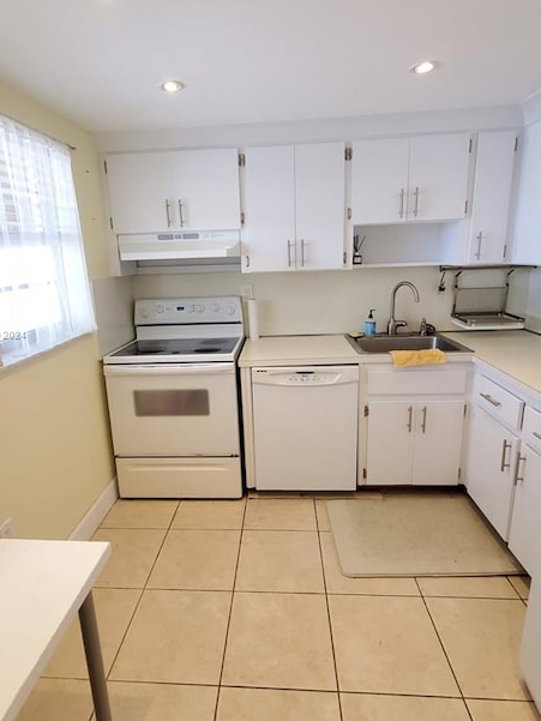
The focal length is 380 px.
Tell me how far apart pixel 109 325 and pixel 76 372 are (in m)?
0.46

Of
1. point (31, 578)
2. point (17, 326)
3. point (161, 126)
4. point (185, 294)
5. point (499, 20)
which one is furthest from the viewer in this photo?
point (185, 294)

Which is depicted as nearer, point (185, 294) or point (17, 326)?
point (17, 326)

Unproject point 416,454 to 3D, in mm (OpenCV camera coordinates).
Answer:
(887, 558, 2442)

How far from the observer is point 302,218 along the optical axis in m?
2.40

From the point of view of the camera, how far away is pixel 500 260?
242 centimetres

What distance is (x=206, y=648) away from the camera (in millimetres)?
1626

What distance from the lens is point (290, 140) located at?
2282mm

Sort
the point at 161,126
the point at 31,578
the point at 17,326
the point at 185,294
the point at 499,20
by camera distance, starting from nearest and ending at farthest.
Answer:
the point at 31,578 → the point at 499,20 → the point at 17,326 → the point at 161,126 → the point at 185,294

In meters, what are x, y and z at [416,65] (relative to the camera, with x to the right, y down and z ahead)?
(0.64, -1.30, 1.62)

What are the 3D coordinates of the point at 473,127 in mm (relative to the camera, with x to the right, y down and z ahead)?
(1193, -1389, 2236)

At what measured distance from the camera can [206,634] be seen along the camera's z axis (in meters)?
1.68

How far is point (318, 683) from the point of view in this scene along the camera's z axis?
1.51 meters

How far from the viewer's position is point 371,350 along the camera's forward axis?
263 cm

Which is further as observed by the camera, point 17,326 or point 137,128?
point 137,128

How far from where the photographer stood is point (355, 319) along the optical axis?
9.34 feet

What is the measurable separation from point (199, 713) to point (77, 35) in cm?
241

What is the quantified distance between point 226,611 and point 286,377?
46.7 inches

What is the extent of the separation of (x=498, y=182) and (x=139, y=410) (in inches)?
103

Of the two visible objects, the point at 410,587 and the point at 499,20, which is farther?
the point at 410,587

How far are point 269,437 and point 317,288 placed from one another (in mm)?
1127

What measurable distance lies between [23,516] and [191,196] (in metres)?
1.94

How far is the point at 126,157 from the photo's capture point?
7.49ft
